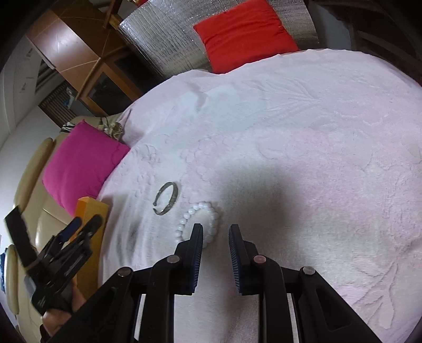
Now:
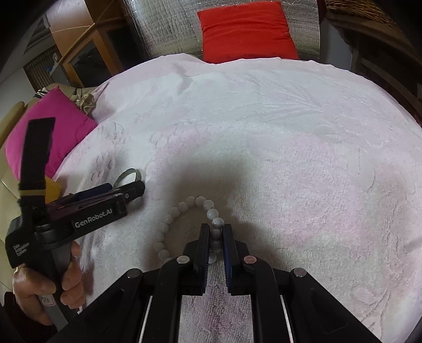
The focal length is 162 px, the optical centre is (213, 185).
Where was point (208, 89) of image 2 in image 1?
[221, 103]
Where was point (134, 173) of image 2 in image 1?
[171, 186]
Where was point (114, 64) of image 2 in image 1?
[131, 90]
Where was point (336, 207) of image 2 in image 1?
[332, 188]
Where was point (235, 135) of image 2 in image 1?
[246, 143]
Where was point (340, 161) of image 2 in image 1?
[335, 147]
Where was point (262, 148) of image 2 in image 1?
[267, 150]
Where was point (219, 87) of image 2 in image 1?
[230, 99]
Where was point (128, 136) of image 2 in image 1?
[161, 155]
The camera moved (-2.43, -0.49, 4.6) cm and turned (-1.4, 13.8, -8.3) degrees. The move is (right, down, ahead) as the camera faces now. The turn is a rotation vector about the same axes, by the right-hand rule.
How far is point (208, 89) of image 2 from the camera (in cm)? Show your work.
Same point in image 1: (221, 103)
Lens distortion: too large to triangulate
Depth by eye ≈ 28.8 cm
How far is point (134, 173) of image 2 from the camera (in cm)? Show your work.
Same point in image 1: (171, 186)
Lens distortion: too large to triangulate
Depth by eye ≈ 20.3 cm
